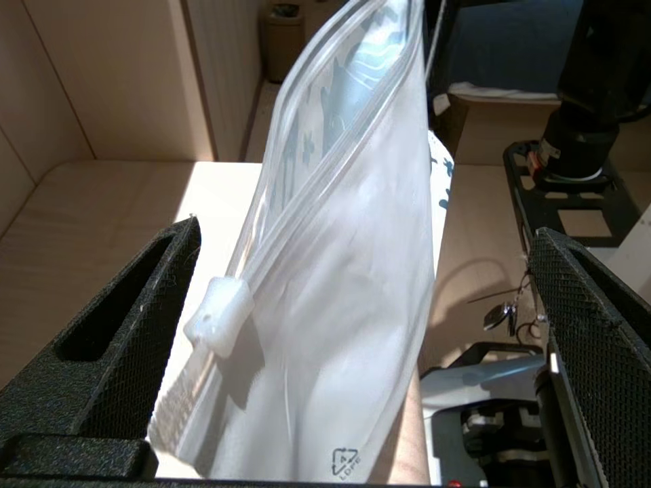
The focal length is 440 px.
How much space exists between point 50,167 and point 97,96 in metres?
0.096

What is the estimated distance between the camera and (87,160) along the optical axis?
0.464 meters

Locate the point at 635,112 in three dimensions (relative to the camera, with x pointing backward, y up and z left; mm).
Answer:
(-521, 157, -371)

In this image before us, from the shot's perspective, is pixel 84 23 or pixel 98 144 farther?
pixel 98 144

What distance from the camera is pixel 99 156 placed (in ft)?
1.529

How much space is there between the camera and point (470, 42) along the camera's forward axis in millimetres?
1273

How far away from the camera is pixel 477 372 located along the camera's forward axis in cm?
86.9

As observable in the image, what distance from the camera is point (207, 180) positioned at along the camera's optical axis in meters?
0.447

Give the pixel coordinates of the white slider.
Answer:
(218, 316)

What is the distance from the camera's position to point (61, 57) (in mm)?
388

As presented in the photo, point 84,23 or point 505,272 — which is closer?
point 84,23

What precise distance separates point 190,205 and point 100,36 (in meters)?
0.158

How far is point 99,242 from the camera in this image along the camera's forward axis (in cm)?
39.1

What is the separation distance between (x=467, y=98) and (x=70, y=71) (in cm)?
125.8

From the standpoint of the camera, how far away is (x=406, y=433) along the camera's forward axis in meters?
0.287

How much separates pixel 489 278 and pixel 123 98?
3.800 ft

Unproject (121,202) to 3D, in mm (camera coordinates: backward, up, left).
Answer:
(-425, 39, 196)

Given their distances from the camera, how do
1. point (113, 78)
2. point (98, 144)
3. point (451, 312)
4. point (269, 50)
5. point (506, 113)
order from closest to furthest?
point (113, 78), point (98, 144), point (451, 312), point (506, 113), point (269, 50)
